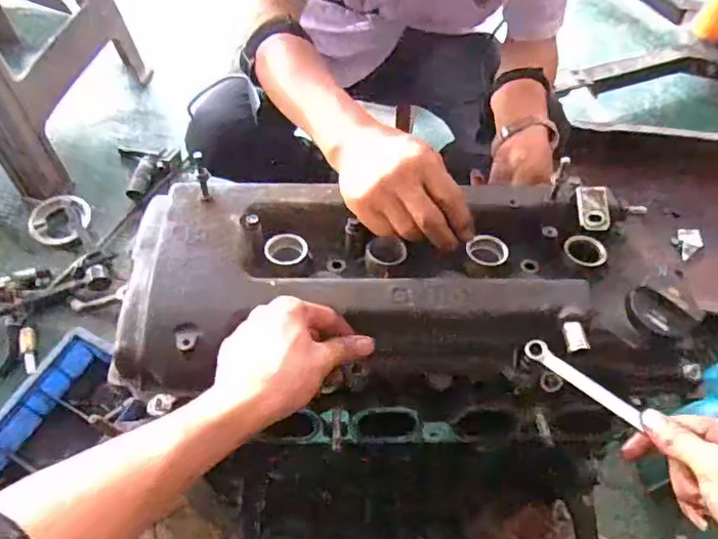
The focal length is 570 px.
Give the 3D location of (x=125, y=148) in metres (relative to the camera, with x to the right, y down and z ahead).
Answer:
(-0.530, -0.275, 1.295)

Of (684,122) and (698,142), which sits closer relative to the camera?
(698,142)

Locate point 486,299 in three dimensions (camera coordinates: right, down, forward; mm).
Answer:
(103, 25, 467)

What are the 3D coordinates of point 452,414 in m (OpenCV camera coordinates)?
(0.082, 0.128, 0.505)

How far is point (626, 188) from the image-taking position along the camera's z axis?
1229mm

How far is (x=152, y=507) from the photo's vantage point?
0.871 ft

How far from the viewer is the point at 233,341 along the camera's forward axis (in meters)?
0.406

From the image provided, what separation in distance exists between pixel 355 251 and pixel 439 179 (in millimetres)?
98

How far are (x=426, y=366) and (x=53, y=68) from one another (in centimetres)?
109.0

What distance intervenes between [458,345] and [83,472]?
0.984 ft

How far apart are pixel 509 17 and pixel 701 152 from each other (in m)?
0.638

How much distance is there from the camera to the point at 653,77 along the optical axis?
1.382m

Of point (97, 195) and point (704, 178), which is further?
point (97, 195)

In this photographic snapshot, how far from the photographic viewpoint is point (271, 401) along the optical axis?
1.137 feet

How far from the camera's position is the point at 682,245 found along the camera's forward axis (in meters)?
1.195

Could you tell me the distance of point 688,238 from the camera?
47.30 inches

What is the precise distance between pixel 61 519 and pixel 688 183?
1293mm

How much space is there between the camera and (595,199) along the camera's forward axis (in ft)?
1.578

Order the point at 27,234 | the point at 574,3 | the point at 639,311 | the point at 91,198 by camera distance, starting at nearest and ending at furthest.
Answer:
the point at 639,311
the point at 27,234
the point at 91,198
the point at 574,3

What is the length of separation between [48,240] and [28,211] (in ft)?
0.411

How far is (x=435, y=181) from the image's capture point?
464mm

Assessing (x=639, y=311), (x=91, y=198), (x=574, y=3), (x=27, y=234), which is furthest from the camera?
(x=574, y=3)

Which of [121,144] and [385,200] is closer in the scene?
[385,200]
